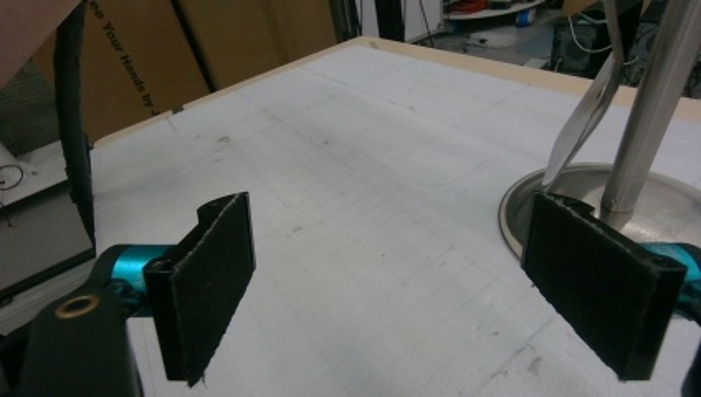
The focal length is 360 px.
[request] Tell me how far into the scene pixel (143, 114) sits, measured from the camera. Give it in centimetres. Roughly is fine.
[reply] 163 centimetres.
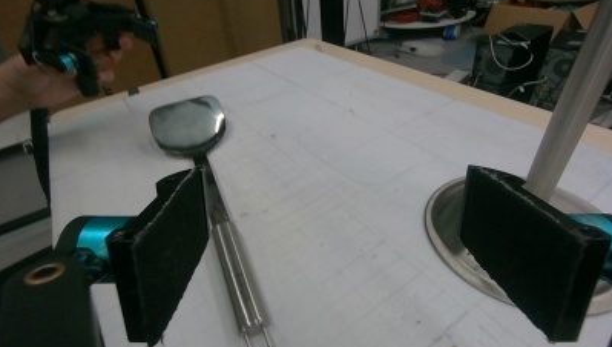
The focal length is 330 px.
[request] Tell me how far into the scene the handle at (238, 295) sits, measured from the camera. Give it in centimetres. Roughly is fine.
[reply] 23 centimetres.
